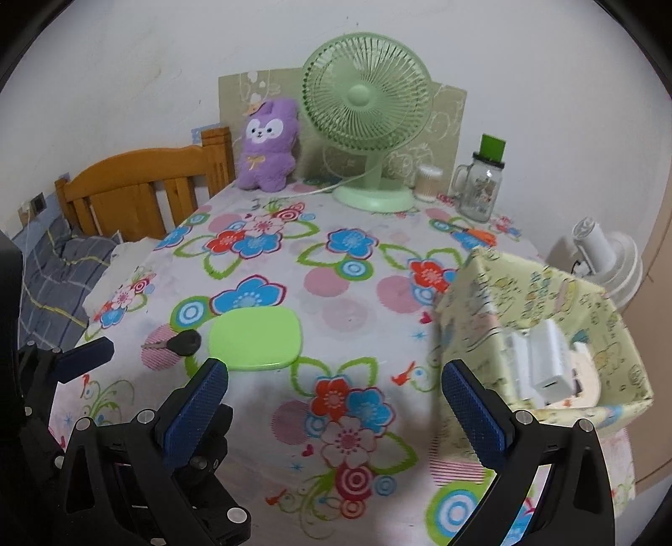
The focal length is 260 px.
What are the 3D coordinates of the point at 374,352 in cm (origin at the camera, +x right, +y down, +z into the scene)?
(3.7, 6.0, 23.4)

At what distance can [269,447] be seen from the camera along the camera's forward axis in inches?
6.35

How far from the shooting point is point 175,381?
19.3cm

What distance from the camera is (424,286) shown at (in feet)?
1.010

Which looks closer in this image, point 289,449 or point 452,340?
point 289,449

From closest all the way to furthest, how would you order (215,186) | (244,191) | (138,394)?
(138,394) → (244,191) → (215,186)

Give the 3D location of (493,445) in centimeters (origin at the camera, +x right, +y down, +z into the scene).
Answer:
(4.9, 4.9, 5.8)

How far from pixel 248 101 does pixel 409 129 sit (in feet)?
1.341

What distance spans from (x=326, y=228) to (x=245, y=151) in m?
0.284

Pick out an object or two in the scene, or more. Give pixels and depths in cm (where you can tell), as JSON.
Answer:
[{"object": "floral tablecloth", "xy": [349, 294], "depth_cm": 29.0}, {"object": "yellow printed fabric box", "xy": [542, 303], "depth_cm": 20.0}, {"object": "white fan", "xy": [605, 261]}, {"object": "white charger block", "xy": [548, 361], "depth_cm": 13.7}]

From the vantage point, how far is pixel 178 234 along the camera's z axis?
0.383 meters

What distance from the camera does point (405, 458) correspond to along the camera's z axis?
157mm

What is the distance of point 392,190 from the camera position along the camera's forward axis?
49.7cm

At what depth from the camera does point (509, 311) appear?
217 mm

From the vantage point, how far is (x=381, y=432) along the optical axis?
0.573 feet

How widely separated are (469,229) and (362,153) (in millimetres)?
246

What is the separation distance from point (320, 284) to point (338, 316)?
5.4 cm

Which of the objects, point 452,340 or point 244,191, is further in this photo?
point 244,191
